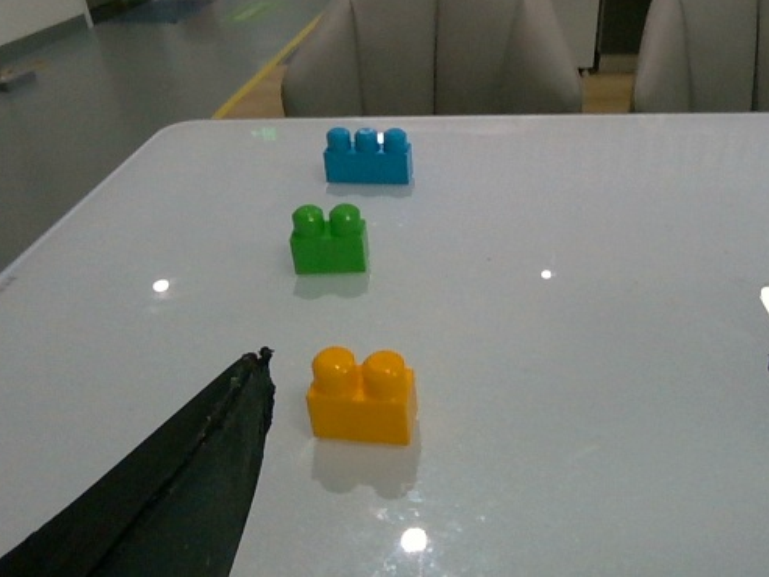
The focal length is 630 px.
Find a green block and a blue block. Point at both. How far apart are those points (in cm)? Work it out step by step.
Green block: at (331, 245), depth ≈ 53.8 cm
Blue block: at (362, 162), depth ≈ 69.4 cm
Difference across the image ≈ 8.4 cm
Depth difference = 69.4 - 53.8 = 15.6 cm
Straight-line distance = √(difference across the image² + depth difference²) = √(8.4² + 15.6²) = 17.7 cm
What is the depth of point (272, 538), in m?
0.344
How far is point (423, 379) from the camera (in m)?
0.444
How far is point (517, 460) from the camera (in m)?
0.385
